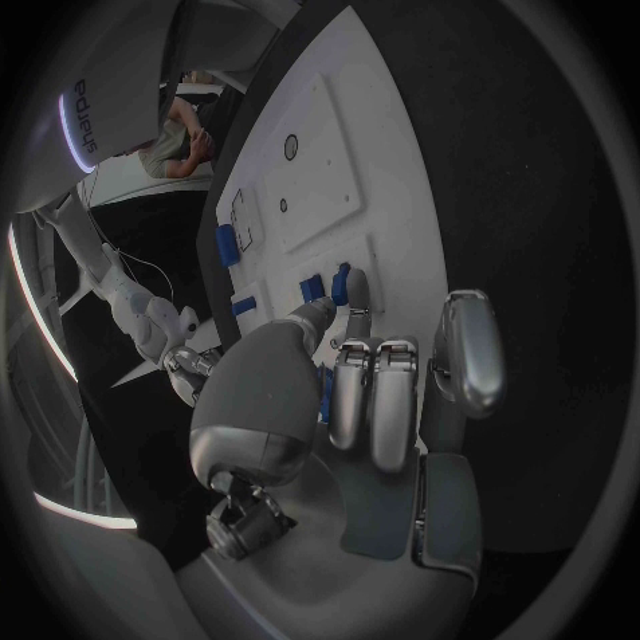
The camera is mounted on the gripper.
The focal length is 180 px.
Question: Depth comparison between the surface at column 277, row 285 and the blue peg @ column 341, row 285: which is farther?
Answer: The surface at column 277, row 285 is deeper.

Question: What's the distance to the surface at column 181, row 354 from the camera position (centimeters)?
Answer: I'd estimate 27.4 cm.

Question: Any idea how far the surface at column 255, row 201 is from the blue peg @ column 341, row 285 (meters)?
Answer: approx 0.170 m

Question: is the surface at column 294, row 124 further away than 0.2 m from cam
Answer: No

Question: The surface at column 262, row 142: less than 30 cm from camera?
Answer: Yes

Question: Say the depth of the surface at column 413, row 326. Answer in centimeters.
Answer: Looks like 12.1 cm.

